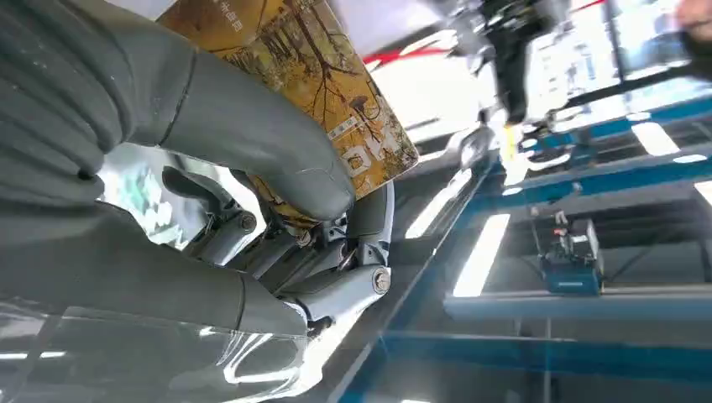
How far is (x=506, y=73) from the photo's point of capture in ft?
5.850

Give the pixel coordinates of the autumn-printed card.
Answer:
(337, 93)

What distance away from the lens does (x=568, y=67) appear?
5.759 ft

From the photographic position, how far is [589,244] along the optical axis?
1.942 metres

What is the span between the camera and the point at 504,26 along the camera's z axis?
5.644 ft

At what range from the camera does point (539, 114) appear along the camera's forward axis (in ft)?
5.873

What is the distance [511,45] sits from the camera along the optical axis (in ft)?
5.713
